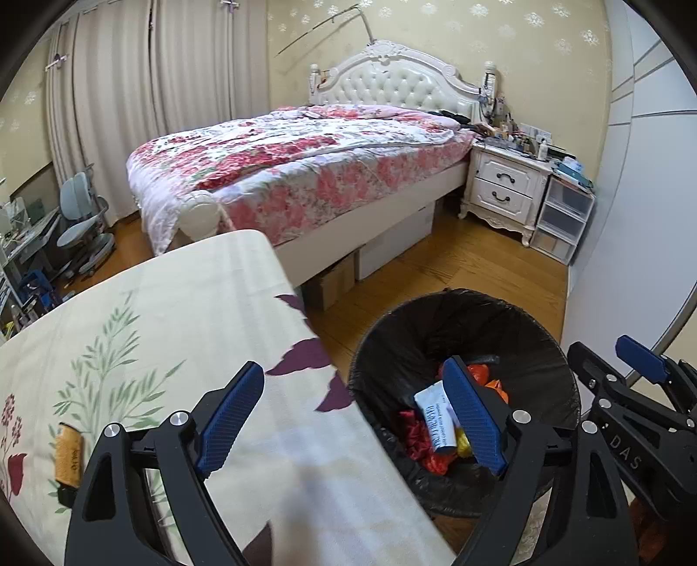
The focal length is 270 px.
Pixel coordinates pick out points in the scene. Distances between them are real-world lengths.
> What's the as-the-crow-flies distance from pixel 492,190 to pixel 256,485? Tell me briefly.
Around 182 cm.
> Please report the distance between the lens and pixel 256,485. Answer in a sentence.
The camera is 12 cm from pixel 256,485.
> Note to self: check how much farther pixel 215,96 is from the camera than pixel 225,129. Tell me briefly.
41 cm.
> In this picture, how far from the camera is pixel 241,252? Tell me briefly.
Roughly 29 cm from the viewpoint.
